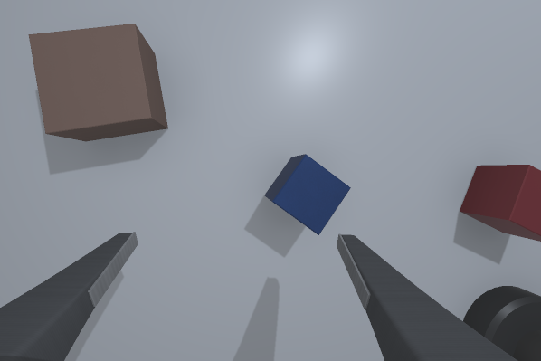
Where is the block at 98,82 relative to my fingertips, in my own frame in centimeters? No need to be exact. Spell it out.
Left eight centimetres, up seven centimetres, forward five centimetres.

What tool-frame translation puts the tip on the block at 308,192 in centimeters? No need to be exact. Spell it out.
Right four centimetres, up one centimetre, forward three centimetres.

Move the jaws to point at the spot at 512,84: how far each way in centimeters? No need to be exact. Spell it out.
Right twenty-four centimetres, up seven centimetres.

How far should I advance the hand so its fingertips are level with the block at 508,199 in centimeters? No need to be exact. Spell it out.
Five centimetres.

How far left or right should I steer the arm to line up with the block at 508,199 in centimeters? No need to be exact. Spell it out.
Right nineteen centimetres.

